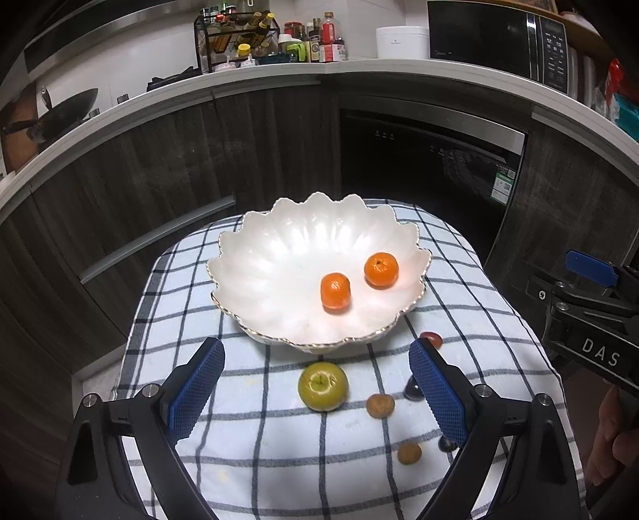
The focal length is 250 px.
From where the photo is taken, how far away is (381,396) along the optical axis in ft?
0.68

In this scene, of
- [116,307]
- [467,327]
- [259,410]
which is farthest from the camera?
[116,307]

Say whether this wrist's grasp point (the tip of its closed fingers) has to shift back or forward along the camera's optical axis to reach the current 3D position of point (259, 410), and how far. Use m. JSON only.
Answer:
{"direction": "forward", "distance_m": 0.089}

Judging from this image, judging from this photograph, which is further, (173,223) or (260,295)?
(173,223)

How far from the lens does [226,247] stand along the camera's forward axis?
13.08 inches

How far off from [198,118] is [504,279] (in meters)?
0.90

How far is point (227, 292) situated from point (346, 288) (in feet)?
0.47

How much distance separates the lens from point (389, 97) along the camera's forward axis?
20.67 inches

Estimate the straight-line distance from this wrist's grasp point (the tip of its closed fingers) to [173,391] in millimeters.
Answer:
80

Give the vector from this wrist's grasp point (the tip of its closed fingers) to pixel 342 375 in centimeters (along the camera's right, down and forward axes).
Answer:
(2.4, 5.9, 7.9)

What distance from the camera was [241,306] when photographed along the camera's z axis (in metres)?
0.28

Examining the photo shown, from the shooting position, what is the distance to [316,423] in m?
0.21

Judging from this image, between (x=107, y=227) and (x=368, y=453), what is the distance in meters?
0.77

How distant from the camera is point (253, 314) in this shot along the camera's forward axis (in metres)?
0.29

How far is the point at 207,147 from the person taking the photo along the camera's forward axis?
57.1cm

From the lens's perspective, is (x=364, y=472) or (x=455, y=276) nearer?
(x=364, y=472)

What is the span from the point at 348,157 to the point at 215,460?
872mm

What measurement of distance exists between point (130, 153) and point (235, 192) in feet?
1.17

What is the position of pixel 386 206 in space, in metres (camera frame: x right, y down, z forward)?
(0.109, -0.103, 0.362)

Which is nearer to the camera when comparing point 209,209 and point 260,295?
point 260,295

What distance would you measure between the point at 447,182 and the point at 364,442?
23.21 inches

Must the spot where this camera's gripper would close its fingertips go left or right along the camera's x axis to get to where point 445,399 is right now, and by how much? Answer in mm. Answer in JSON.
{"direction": "right", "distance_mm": 46}

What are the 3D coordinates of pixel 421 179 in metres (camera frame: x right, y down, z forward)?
(0.287, -0.253, 0.590)

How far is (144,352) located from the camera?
262 mm

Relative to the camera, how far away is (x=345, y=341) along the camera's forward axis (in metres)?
0.22

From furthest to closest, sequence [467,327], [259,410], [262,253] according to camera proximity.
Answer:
[262,253], [467,327], [259,410]

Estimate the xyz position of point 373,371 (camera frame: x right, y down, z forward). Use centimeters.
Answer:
(6.2, 10.7, 24.7)
